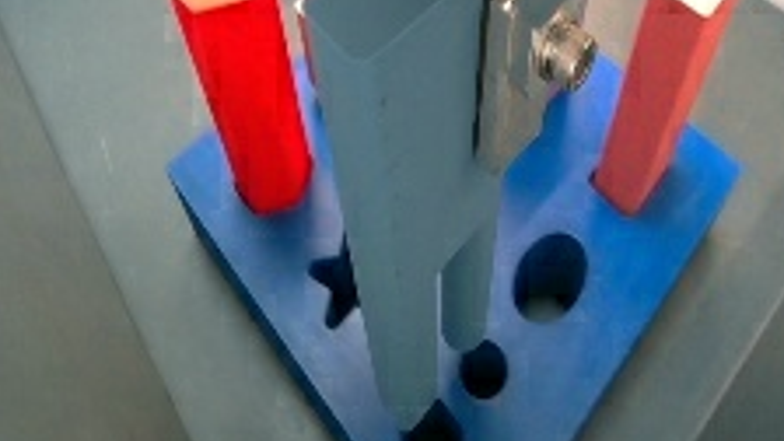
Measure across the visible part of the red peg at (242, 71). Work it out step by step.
Real size ~ 3.8 cm
Opposite edges: (203, 84), (289, 56)
Size in the image = sqrt((289 - 203)**2 + (84 - 56)**2) = 90 px
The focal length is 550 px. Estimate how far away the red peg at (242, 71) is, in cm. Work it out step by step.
Depth = focal length * real size / size in the image = 550 * 3.8 / 90 = 23.2 cm
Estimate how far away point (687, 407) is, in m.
0.29
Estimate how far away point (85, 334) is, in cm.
28.1
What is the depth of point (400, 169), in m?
0.14
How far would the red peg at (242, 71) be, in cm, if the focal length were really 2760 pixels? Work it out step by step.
Depth = focal length * real size / size in the image = 2760 * 3.8 / 90 = 116.5 cm
